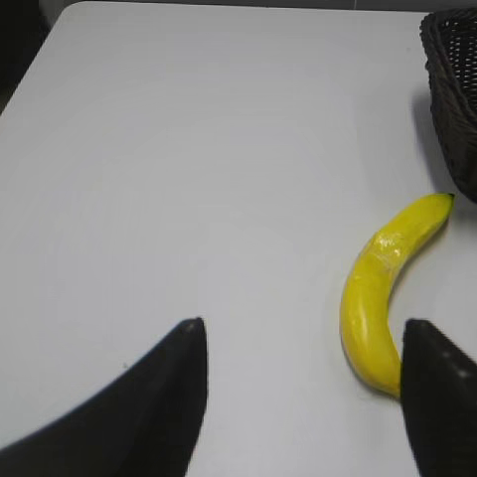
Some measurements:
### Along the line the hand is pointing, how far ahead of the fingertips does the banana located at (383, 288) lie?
The banana located at (383, 288) is 22.7cm ahead.

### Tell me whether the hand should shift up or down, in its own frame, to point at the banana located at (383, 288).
It's down in the gripper's frame.

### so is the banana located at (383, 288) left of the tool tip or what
No

